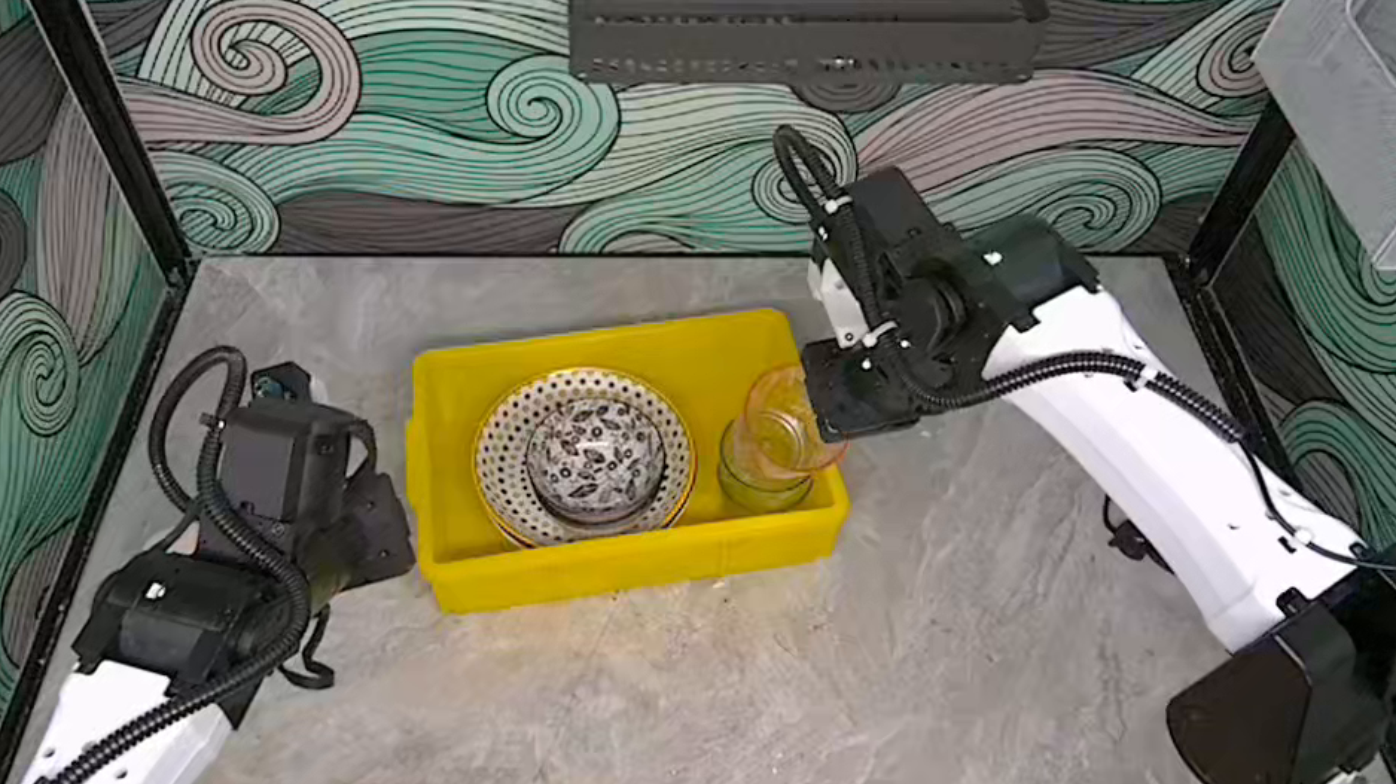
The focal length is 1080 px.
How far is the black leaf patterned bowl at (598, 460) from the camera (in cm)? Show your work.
Edges: (598, 397), (598, 522)
Physical span ≈ 10.9 cm
Apparent span = 522 - 397 = 125 px
Distance from the camera = focal length · physical span / apparent span = 1080 · 10.9 / 125 = 94.2 cm
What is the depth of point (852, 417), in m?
0.721
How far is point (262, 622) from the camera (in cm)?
50.5
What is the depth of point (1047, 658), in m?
0.930
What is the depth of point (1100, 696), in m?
0.906
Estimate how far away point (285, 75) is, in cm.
110.2
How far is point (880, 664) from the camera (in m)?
0.930
